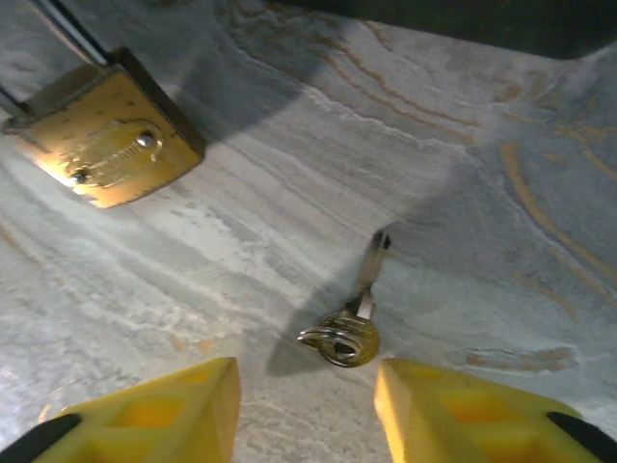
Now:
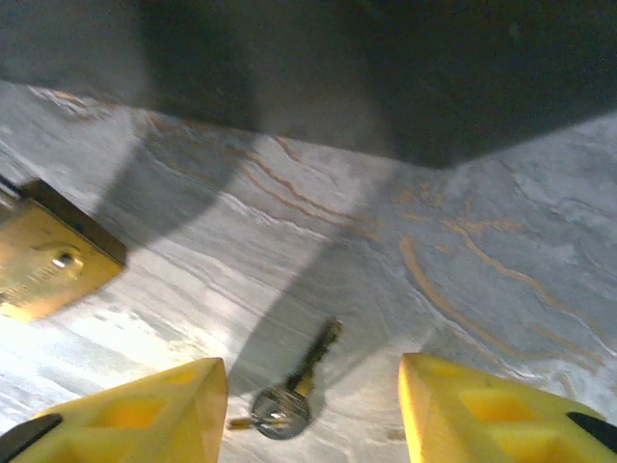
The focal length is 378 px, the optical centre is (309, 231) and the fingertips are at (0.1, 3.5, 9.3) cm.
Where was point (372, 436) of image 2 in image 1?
[449, 358]
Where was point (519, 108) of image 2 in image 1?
out of view
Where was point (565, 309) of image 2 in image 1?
out of view
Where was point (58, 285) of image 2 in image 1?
[140, 166]
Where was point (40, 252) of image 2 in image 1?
[124, 126]
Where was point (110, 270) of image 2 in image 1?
[188, 159]
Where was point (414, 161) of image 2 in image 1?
[528, 51]
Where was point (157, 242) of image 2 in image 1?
[235, 137]
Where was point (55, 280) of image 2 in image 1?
[137, 161]
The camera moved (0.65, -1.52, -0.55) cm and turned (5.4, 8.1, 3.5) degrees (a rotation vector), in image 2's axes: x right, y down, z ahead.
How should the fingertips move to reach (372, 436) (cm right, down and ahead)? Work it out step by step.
Same point in image 1: (449, 358)
Lens distortion: small
Corrected for the turn = (449, 358) rotated by (-5.4, -8.1, -3.5) degrees = (403, 385)
Shift in y = 385 - 436 = -51 px
Pixels from centre = 385 - 231 = 154 px
Depth = (focal length * move down - pixels from centre * move ahead) / shift = (378 * (-1.52) - 154 * (-0.55)) / (-51) = (-574.56 - (-84.7)) / (-51) = -489.86 / (-51) = 9.6 cm
Right of the camera = (x - centre x) * depth / focal length = (372 - 309) * 9.6 / 378 = 1.6 cm
Down from the camera = (y - centre y) * depth / focal length = (436 - 231) * 9.6 / 378 = 5.2 cm
From the fingertips = (right, down, depth) - fingertips = (1.6, 5.2, 9.6) - (0.1, 3.5, 9.3) = (1.5, 1.7, 0.3) cm
Would closing now pinch that exact spot? maybe
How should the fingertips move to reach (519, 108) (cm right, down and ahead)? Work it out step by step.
Same point in image 1: out of view, so can't triangulate
Depth: about 9.3 cm
Right of the camera = (x - centre x) * depth / focal length = (519 - 309) * 9.3 / 378 = 5.2 cm
Down from the camera = (y - centre y) * depth / focal length = (108 - 231) * 9.3 / 378 = -3.0 cm
From the fingertips = (right, down, depth) - fingertips = (5.2, -3.0, 9.3) - (0.1, 3.5, 9.3) = (5.1, -6.5, 0.0) cm
Would closing now pinch that exact spot? no
